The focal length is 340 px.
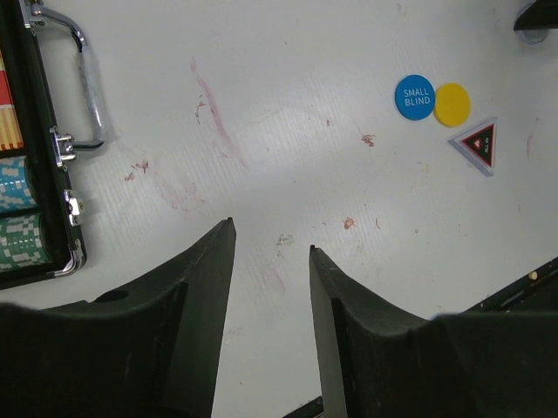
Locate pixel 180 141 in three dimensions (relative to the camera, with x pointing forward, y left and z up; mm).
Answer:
(313, 93, 66)

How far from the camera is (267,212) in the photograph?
1.107 ft

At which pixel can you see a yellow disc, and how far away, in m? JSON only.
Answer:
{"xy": [452, 104], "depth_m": 0.392}

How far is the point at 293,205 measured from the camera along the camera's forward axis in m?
0.345

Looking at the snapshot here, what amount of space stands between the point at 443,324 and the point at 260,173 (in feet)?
1.003

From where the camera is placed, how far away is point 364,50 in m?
0.363

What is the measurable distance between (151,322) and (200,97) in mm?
288

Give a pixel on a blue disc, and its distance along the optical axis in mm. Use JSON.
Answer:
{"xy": [414, 97], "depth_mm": 377}

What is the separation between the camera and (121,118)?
0.299m

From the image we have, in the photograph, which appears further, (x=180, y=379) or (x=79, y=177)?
(x=79, y=177)

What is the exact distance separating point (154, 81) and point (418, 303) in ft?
1.185

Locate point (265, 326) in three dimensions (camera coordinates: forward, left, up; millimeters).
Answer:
(340, 16, -113)

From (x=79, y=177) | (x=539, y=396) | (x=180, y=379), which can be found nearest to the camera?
(x=539, y=396)

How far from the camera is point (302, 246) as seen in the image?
0.348 m

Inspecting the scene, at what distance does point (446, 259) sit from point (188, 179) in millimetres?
305

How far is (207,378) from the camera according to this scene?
105mm

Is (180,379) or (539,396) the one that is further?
(180,379)

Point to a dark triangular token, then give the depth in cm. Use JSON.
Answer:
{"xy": [479, 144], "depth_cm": 39.7}

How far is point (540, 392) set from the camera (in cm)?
3.2

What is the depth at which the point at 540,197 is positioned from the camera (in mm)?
437
